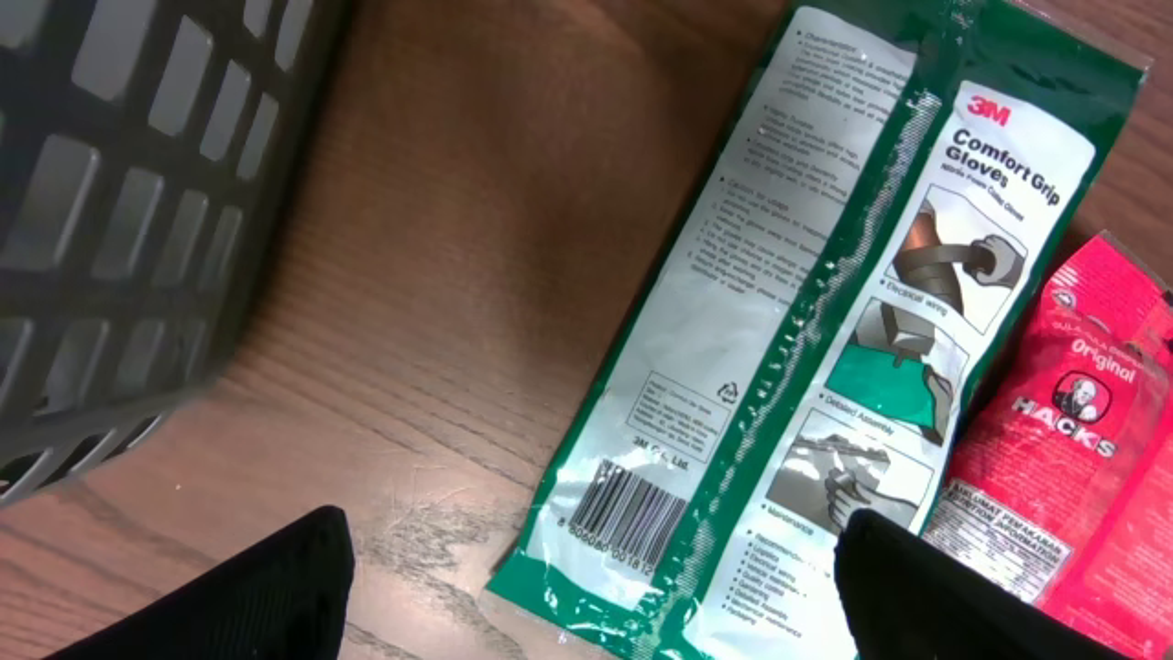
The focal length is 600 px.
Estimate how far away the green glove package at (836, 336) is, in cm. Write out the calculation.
Real span: about 12.8 cm
Endpoints: (665, 250), (966, 402)
Apparent span = sqrt((966 - 665)^2 + (402 - 250)^2) = 337 px
Depth = focal length * real span / apparent span = 600 * 12.8 / 337 = 22.8 cm
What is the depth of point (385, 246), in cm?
23.1
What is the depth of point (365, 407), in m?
0.231
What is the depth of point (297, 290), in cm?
23.0
